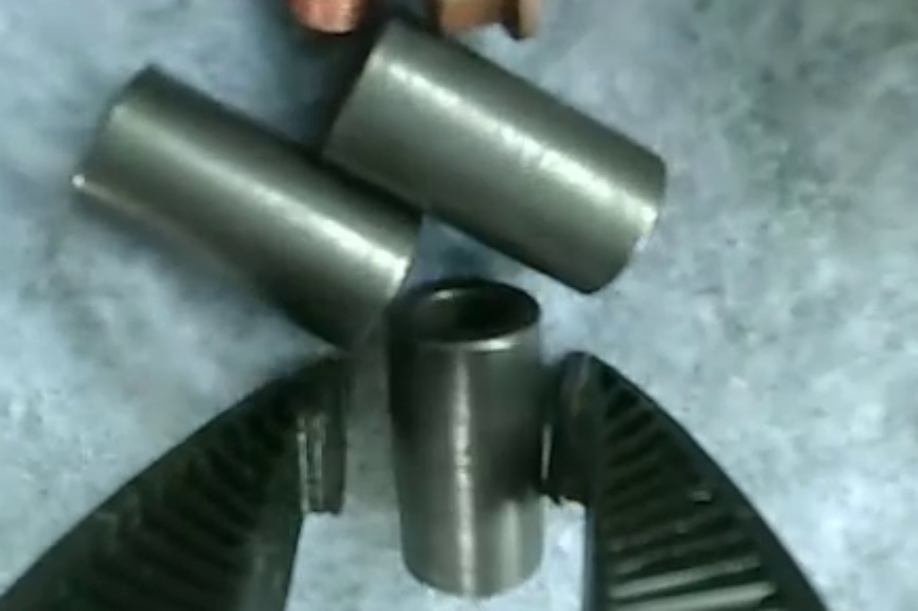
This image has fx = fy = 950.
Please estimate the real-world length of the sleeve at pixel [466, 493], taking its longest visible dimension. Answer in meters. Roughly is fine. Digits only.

0.04

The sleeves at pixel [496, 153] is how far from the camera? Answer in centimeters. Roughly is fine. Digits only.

10

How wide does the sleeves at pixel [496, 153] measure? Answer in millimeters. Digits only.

17

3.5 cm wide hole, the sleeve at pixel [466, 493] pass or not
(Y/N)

Y.

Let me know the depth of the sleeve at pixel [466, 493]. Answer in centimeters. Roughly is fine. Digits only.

11

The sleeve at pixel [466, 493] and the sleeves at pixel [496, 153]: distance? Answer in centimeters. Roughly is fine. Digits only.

4

